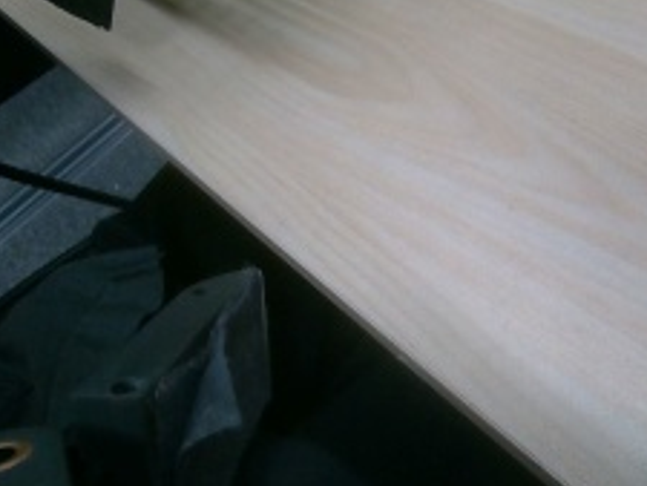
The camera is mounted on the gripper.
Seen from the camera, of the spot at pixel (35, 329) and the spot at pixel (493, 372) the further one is the spot at pixel (35, 329).
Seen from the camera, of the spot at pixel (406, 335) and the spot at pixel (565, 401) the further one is the spot at pixel (406, 335).
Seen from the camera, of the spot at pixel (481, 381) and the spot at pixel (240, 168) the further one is the spot at pixel (240, 168).
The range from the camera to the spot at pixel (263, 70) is 23.6cm.
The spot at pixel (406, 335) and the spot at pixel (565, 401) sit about 4.2cm from each other.
